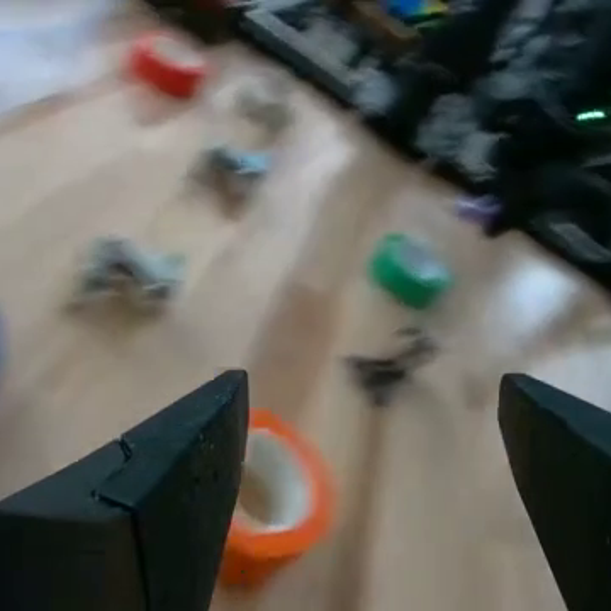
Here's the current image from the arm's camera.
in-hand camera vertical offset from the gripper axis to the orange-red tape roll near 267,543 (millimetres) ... down by 92
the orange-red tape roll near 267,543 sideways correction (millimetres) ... left by 32
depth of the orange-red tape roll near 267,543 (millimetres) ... 198
